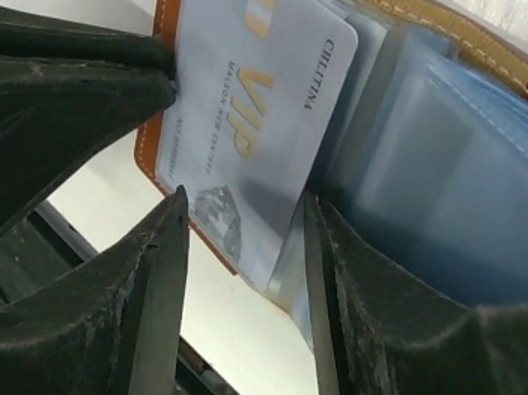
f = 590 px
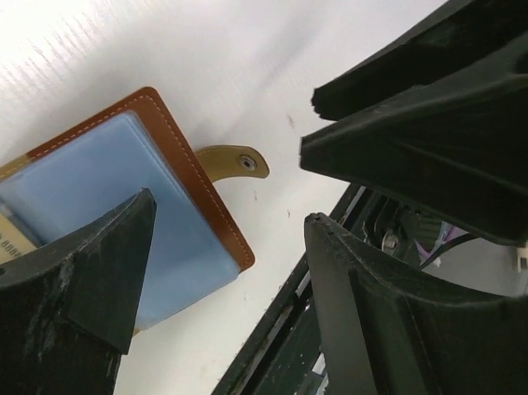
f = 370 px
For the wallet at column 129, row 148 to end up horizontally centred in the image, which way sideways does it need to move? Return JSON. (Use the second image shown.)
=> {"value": "right"}
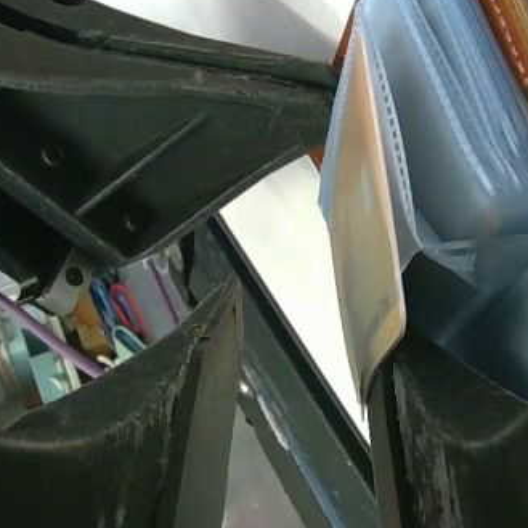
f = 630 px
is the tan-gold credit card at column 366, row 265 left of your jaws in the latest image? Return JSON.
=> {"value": false}
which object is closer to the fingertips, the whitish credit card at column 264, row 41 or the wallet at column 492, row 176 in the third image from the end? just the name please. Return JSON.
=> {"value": "whitish credit card"}
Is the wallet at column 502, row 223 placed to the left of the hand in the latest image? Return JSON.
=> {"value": false}
